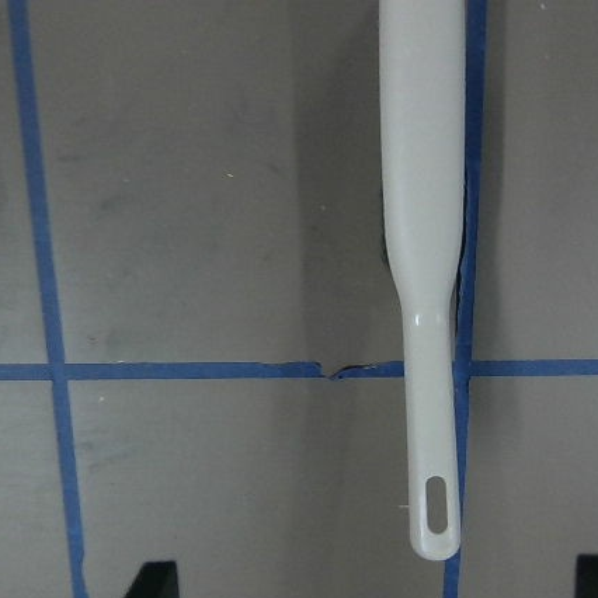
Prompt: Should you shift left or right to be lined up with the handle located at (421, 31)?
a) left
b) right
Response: b) right

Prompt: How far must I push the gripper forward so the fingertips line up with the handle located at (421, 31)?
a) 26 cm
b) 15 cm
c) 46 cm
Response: b) 15 cm

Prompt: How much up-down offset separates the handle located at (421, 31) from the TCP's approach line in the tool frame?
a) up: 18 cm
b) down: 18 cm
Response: a) up: 18 cm

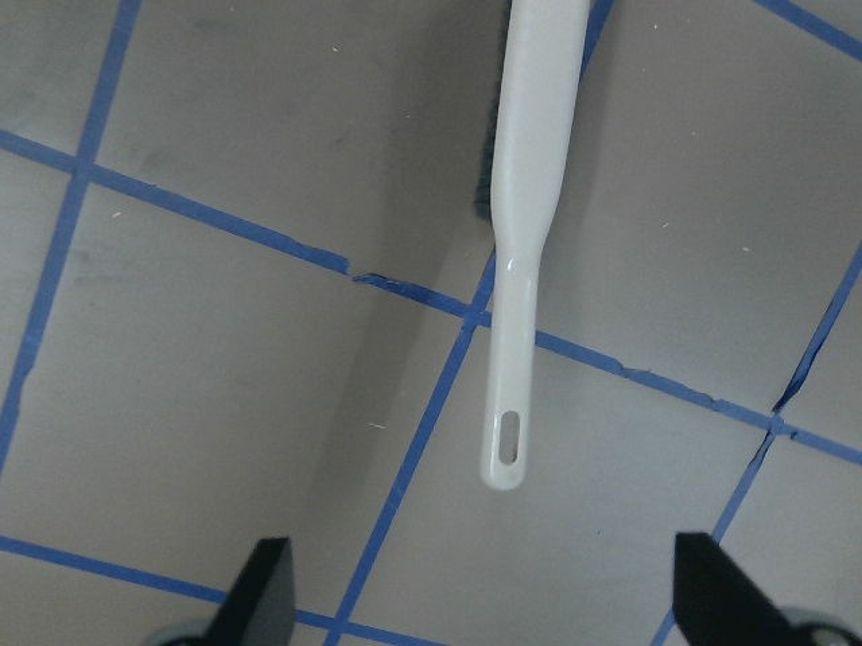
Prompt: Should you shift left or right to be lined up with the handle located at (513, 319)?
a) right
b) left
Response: a) right

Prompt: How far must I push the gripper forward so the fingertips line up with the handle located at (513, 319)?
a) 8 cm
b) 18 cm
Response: b) 18 cm

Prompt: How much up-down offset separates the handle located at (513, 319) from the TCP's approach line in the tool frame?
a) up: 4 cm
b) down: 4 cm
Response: a) up: 4 cm

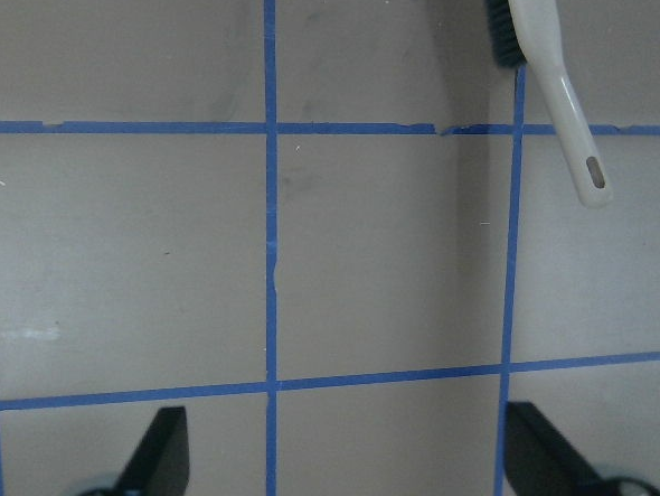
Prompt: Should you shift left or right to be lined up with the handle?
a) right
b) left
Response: a) right

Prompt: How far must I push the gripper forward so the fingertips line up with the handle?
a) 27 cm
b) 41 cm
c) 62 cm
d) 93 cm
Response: a) 27 cm

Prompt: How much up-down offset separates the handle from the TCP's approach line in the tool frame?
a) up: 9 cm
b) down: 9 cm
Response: a) up: 9 cm

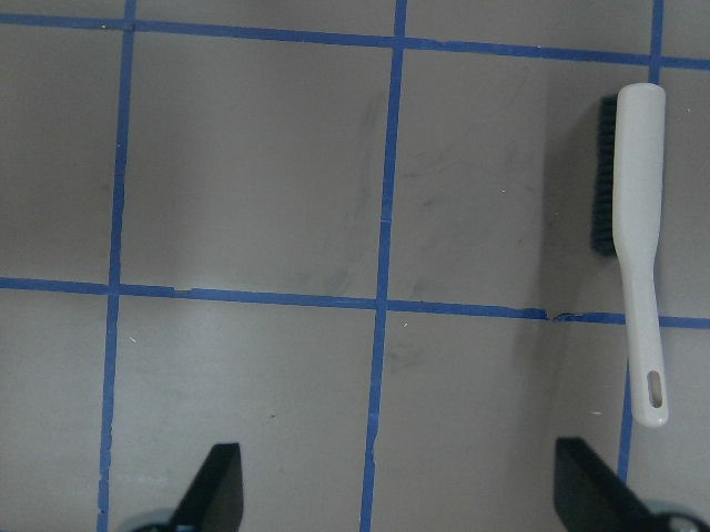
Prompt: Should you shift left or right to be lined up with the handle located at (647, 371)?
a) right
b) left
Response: a) right

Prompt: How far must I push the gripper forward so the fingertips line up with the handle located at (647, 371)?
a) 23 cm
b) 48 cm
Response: a) 23 cm

